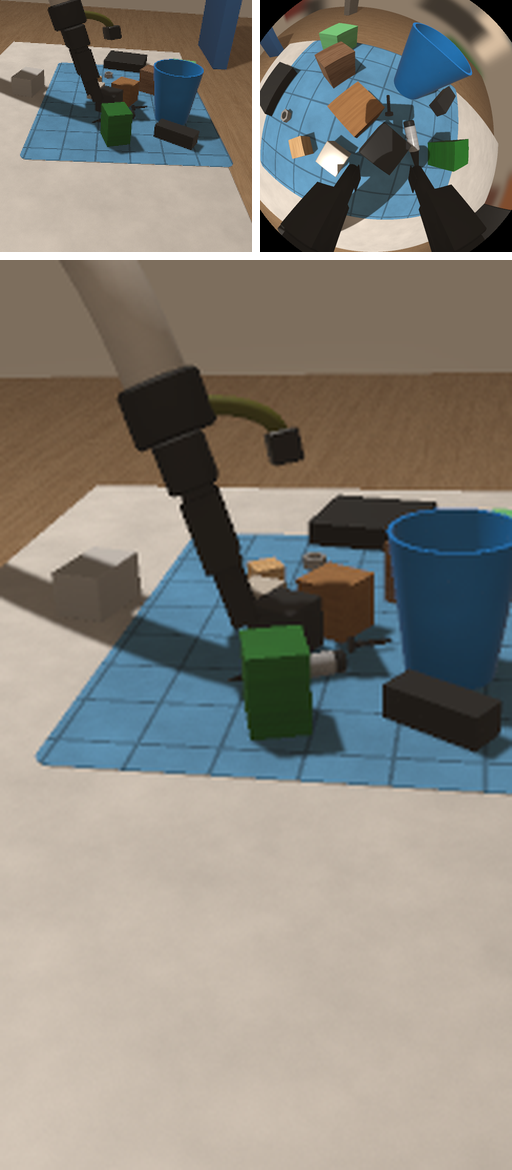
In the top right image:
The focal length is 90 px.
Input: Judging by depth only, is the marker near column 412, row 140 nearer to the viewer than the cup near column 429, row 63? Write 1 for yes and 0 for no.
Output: 0
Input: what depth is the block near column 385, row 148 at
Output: 9.3 cm
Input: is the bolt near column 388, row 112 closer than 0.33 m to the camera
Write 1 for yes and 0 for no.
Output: 1
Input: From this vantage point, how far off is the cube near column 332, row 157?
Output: 8.7 cm
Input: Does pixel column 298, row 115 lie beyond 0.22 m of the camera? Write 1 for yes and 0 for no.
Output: 0
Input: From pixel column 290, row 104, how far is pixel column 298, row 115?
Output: 3.4 cm
